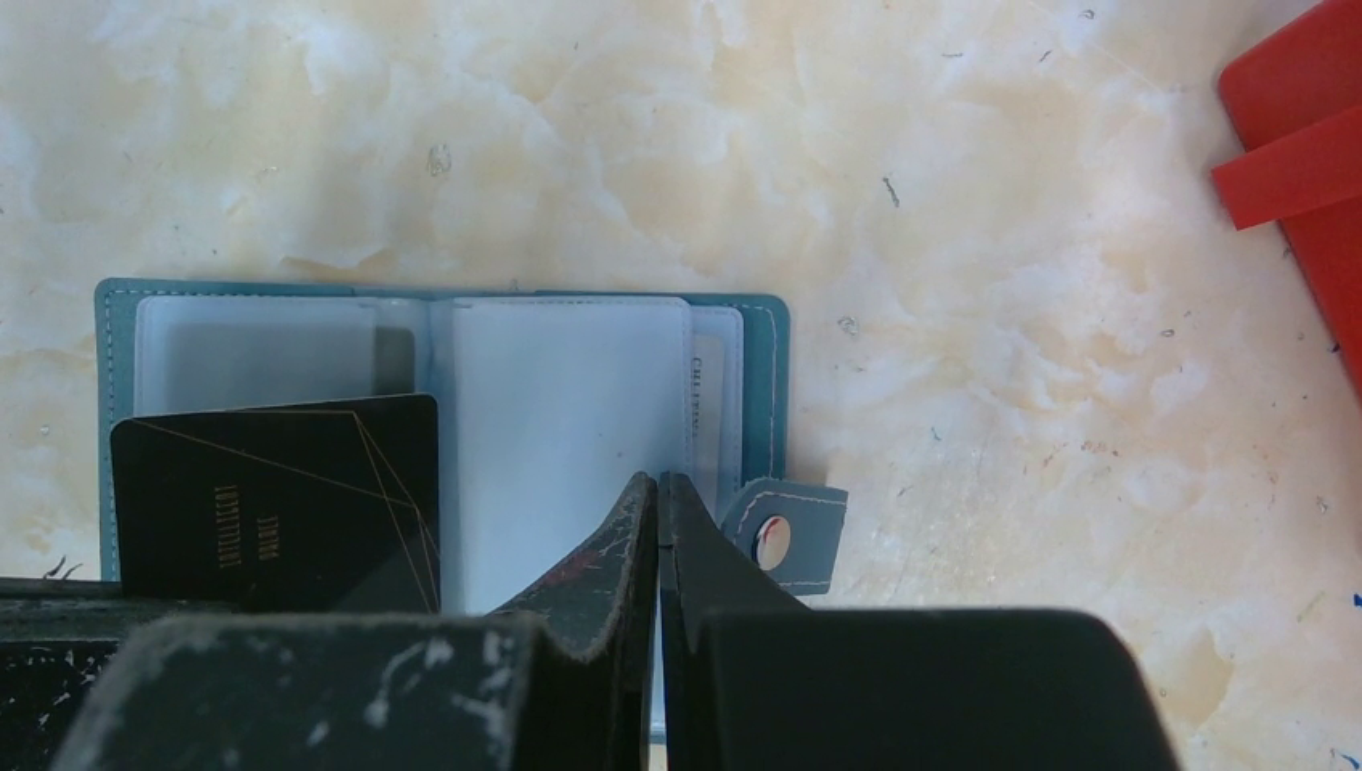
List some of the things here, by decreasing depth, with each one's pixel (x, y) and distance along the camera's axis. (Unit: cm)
- teal card holder: [766, 320], 15.5 cm
- black card: [330, 505], 13.3 cm
- red case: [1293, 100], 13.0 cm

